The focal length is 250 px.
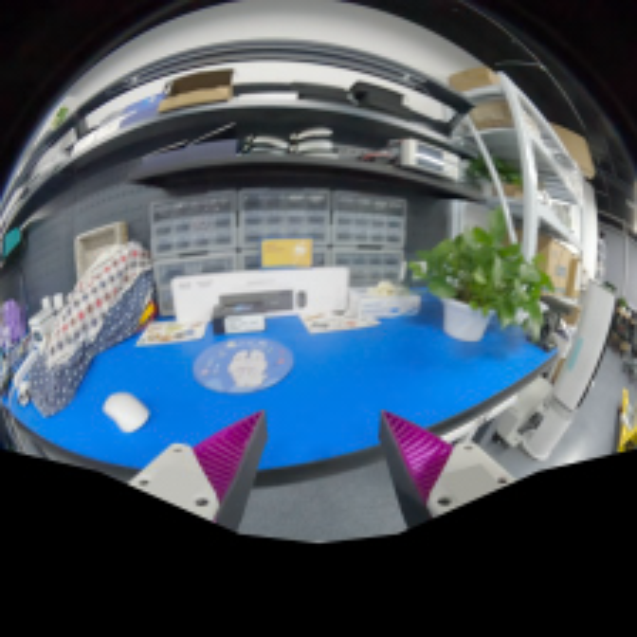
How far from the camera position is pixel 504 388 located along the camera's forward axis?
41.5 cm

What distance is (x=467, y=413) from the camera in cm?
38.0

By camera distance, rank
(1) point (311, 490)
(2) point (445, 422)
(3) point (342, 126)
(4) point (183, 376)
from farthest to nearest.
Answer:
1. (1) point (311, 490)
2. (3) point (342, 126)
3. (4) point (183, 376)
4. (2) point (445, 422)

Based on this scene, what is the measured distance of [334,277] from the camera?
0.749 m

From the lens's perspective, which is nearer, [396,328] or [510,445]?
[396,328]

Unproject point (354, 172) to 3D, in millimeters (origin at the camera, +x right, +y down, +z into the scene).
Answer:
(101, -423, 631)

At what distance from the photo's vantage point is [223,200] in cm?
63.3

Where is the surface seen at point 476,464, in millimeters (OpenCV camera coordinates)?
(65, 61, 72)

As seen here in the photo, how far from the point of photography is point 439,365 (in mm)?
515

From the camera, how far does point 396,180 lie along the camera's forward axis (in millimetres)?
678

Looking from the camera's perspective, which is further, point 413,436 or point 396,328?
point 396,328

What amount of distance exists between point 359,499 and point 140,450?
1.037 metres

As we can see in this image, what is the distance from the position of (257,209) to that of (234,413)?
0.566 metres

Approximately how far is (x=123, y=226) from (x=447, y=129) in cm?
140.9

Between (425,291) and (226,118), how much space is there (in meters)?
1.044

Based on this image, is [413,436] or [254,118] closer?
[413,436]

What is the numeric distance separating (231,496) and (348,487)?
47.21 inches

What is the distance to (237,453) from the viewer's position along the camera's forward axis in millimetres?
102

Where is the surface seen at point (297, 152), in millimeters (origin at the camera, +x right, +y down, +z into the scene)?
(-66, -494, 622)

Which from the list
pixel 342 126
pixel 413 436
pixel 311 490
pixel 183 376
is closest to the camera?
pixel 413 436

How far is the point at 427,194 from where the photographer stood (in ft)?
2.896

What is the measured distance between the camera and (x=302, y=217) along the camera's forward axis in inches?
28.13
